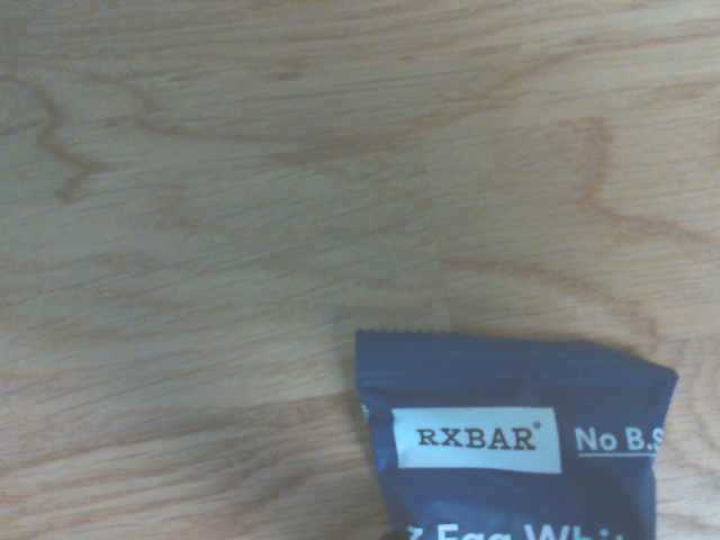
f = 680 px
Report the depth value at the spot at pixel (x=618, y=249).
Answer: Depth: 16.5 centimeters.
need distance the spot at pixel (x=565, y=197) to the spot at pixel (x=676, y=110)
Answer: It's about 3.4 centimeters.
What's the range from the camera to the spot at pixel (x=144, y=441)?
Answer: About 16.4 centimeters.
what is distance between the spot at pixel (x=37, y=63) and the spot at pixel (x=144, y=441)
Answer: Roughly 9.5 centimeters.
